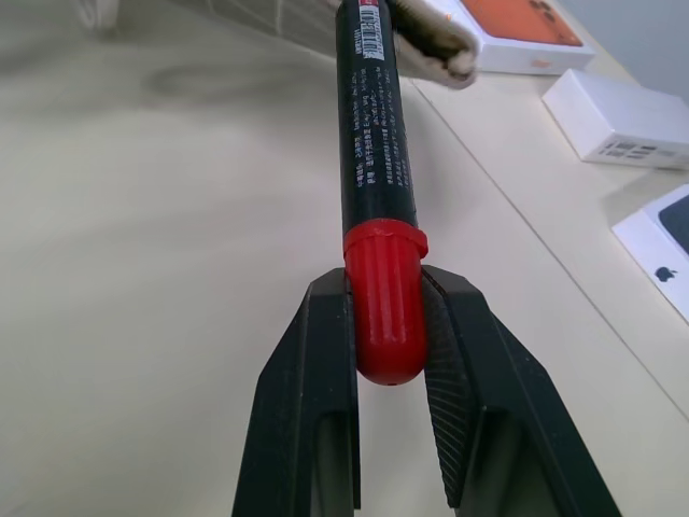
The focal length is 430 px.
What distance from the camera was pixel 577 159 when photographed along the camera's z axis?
345 millimetres

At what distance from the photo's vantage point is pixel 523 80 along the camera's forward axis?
388 millimetres

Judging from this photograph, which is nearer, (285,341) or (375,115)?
(285,341)

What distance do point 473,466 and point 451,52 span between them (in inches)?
6.34

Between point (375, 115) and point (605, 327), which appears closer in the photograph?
point (375, 115)

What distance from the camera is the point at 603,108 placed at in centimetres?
34.3

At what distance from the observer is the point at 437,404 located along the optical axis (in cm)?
7.6

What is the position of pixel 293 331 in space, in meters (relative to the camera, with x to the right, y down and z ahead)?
(-0.008, 0.013, 0.074)

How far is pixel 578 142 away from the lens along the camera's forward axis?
13.71 inches

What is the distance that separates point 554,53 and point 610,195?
153 millimetres

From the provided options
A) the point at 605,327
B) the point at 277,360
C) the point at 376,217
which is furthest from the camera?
the point at 605,327

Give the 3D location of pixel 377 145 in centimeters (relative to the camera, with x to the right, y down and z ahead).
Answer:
(1.0, -2.9, 11.0)

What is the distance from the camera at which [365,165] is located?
108 mm

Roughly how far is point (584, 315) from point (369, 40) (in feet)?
0.72

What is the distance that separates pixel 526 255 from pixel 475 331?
222mm

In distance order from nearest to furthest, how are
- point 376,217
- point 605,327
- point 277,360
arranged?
point 277,360
point 376,217
point 605,327

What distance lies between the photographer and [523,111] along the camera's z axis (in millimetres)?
352

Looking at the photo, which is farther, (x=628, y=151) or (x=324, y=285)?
(x=628, y=151)

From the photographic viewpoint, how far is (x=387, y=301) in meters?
0.08

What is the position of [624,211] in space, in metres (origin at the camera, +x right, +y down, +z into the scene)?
(0.225, -0.037, 0.333)

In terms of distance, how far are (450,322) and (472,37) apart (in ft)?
0.47

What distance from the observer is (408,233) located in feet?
0.31
